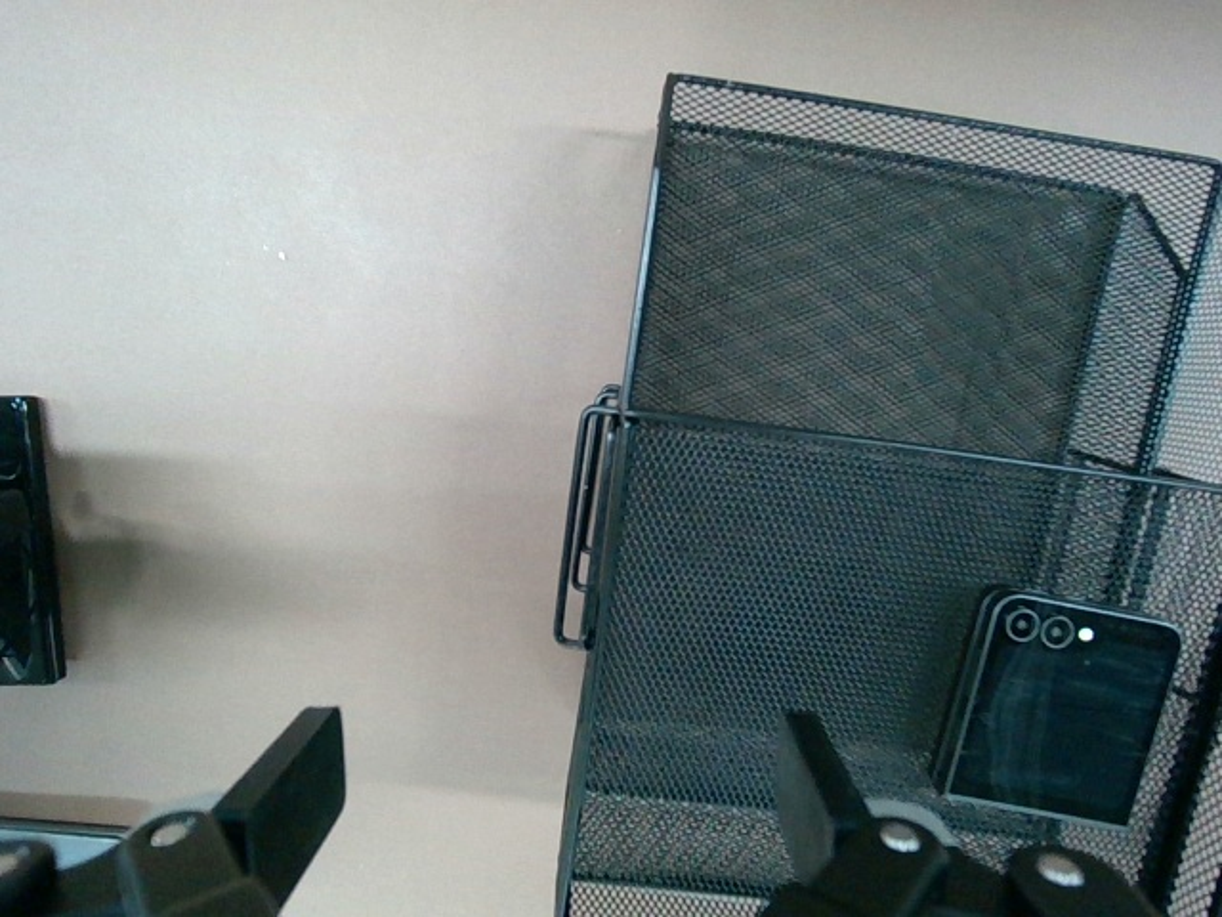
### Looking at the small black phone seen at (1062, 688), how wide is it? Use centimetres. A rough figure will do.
7

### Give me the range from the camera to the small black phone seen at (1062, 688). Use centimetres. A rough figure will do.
27

